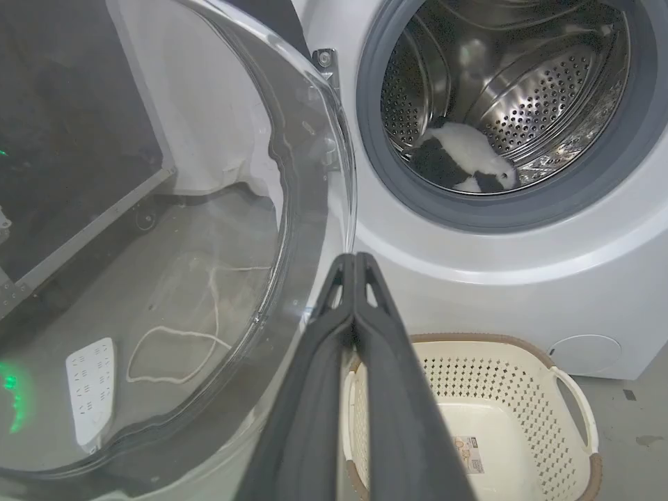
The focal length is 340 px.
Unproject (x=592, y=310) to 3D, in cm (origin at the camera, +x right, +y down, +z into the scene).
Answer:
(38.0, 9.0, 46.8)

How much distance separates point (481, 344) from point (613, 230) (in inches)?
9.60

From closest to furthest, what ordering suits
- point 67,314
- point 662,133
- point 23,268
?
point 662,133 < point 23,268 < point 67,314

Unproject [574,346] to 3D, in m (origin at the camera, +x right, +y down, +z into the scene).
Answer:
(0.392, 0.159, 0.523)

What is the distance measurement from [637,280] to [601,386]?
270 millimetres

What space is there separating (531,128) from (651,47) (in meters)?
0.337

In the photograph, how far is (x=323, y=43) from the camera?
1.200 feet

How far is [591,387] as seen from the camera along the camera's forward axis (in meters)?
0.575

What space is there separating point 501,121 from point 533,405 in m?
0.527

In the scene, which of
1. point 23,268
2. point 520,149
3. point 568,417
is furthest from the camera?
point 23,268

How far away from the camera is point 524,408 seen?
51.9 centimetres

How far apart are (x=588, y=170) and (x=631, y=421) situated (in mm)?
446

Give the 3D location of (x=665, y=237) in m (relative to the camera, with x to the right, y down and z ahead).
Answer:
(0.407, -0.015, 0.375)

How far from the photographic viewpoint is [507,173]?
0.592 meters

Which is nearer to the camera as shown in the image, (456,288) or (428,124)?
(456,288)

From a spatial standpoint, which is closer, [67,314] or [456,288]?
[456,288]

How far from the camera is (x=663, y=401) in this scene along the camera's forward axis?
0.535 meters

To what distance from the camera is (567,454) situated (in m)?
0.410

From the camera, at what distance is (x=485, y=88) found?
0.662 meters

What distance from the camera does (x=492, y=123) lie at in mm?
669

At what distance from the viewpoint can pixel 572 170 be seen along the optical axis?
422mm

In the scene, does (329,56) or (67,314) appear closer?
(329,56)

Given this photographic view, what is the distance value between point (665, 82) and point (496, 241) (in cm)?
24.8
